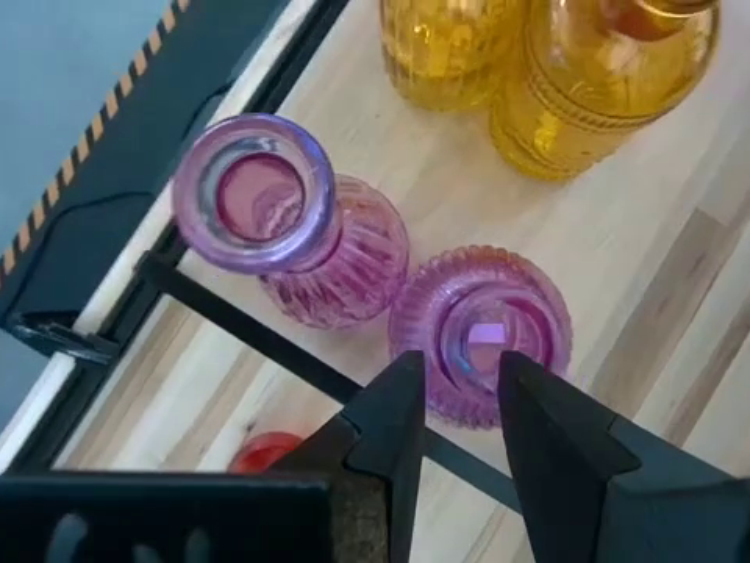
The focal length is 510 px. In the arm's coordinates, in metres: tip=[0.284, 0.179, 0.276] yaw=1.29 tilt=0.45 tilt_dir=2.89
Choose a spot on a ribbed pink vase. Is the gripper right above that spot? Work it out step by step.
Ribbed pink vase: at (319, 236)
Going straight down, the gripper lands at: (466, 371)
Error right in the picture ≈ -0.032 m
Error up in the picture ≈ 0.029 m
Picture right, in the arm's axes = (cos(yaw), sin(yaw)) = (cos(1.29), sin(1.29)) = (0.277, 0.961)
Picture up, in the arm's axes = (-sin(yaw), cos(yaw)) = (-0.961, 0.277)
Move = error right × picture right + error up × picture up = -0.032 × (0.277, 0.961) + 0.029 × (-0.961, 0.277) = (-0.037, -0.023) m
Goal = tip + move = (0.284, 0.179) + (-0.037, -0.023) = (0.247, 0.156) m
Length of the move = √((-0.037)² + (-0.023)²) = 0.044 m
Lined up (within 0.02 m)? 0.044 ≥ 0.02, so no
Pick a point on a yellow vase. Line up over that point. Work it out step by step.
Yellow vase: at (611, 60)
Going straight down, the gripper lands at: (466, 371)
Error right in the picture ≈ 0.049 m
Error up in the picture ≈ 0.094 m
Picture right, in the arm's axes = (cos(yaw), sin(yaw)) = (cos(1.29), sin(1.29)) = (0.277, 0.961)
Picture up, in the arm's axes = (-sin(yaw), cos(yaw)) = (-0.961, 0.277)
Move = error right × picture right + error up × picture up = 0.049 × (0.277, 0.961) + 0.094 × (-0.961, 0.277) = (-0.077, 0.073) m
Goal = tip + move = (0.284, 0.179) + (-0.077, 0.073) = (0.207, 0.252) m
Length of the move = √((-0.077)² + 0.073²) = 0.106 m
Lined up already (within 0.02 m)? 0.106 ≥ 0.02, so no
